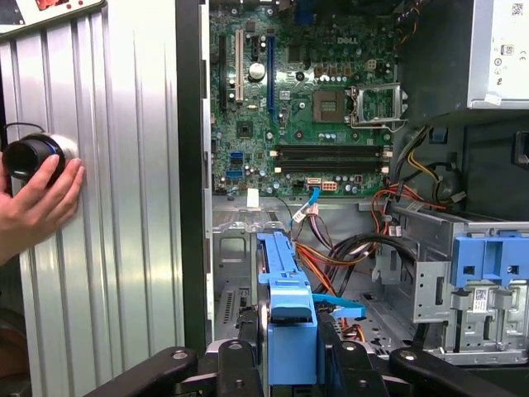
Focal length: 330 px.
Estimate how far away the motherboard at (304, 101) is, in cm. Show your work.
Real span: about 22.0 cm
Edges: (304, 17), (304, 191)
Span in the image = 191 - 17 = 174 px
Distance from the camera = focal length * real span / span in the image = 330 * 22.0 / 174 = 41.7 cm
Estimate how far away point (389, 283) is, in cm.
41.3
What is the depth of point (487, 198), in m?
0.401
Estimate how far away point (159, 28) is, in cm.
42.5
